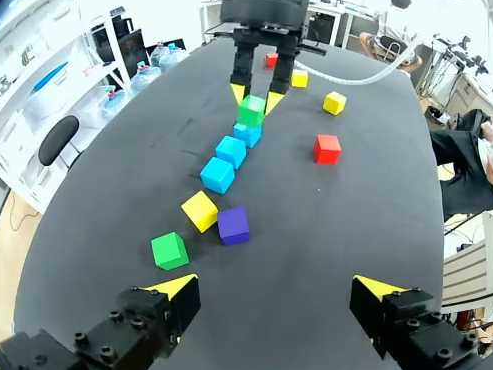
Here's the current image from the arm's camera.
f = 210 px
width across the purple cube at (232, 221):
3 cm
far object the green cube at (168, 247) vs the blue cube at (217, 174):
the blue cube
the purple cube at (232, 221) compared to the red cube at (328, 146), nearer:
the purple cube
estimated depth of the yellow cube at (201, 211):
22 cm
